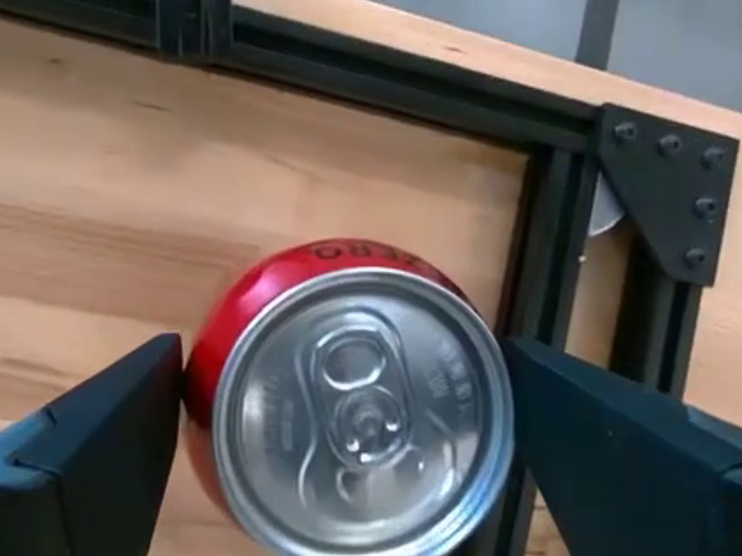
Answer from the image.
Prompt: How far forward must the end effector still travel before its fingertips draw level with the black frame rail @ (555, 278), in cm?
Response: 11.1 centimetres.

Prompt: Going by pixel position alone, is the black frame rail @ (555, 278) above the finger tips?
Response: Yes.

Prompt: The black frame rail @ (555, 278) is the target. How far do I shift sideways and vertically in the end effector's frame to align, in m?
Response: 0.089 metres to the right and 0.028 metres down.

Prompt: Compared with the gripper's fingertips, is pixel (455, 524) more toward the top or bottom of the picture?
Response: Bottom.

